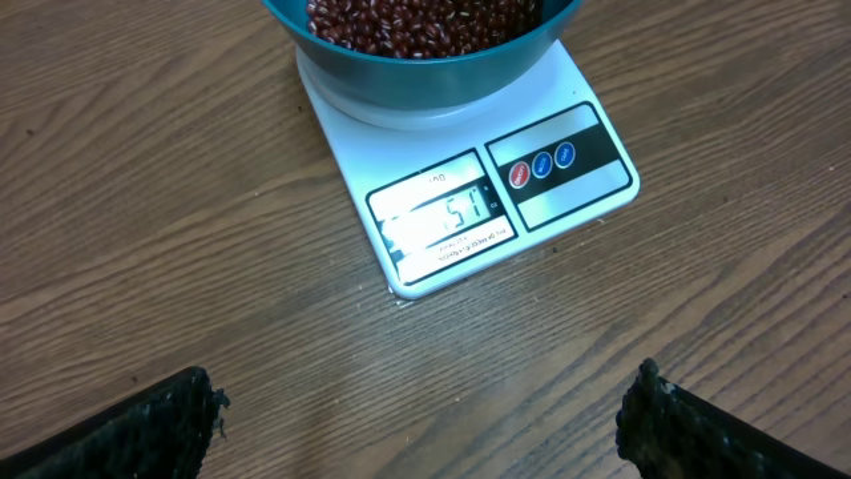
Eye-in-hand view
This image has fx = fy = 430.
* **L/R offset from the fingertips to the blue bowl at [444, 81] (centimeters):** right 0.8
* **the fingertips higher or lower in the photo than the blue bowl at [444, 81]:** lower
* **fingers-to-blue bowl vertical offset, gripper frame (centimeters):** up 5.2
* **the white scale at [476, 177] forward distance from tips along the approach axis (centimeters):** 15.9
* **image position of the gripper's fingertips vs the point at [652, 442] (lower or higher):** higher
